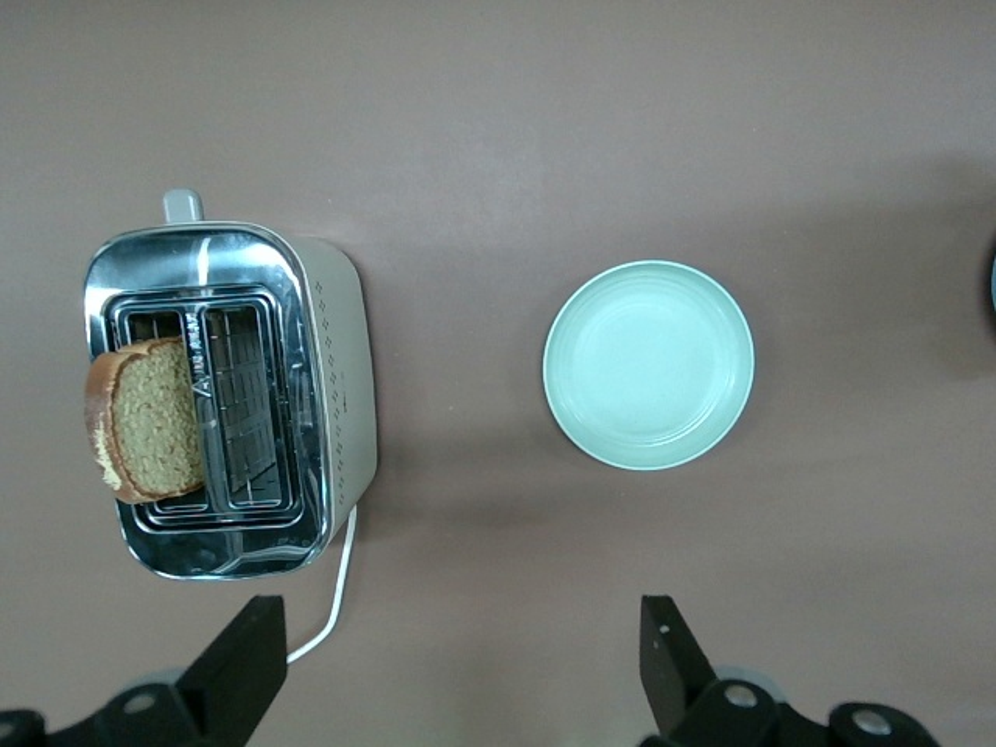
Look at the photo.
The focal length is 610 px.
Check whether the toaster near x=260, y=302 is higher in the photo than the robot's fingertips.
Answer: Yes
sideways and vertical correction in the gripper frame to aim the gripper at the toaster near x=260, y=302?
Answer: Left 15.0 cm and up 9.3 cm
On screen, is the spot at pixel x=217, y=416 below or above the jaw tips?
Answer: Above
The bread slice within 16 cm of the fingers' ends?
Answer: No
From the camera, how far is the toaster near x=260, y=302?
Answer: Approximately 39.8 cm
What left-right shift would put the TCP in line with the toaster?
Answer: Left 15.0 cm
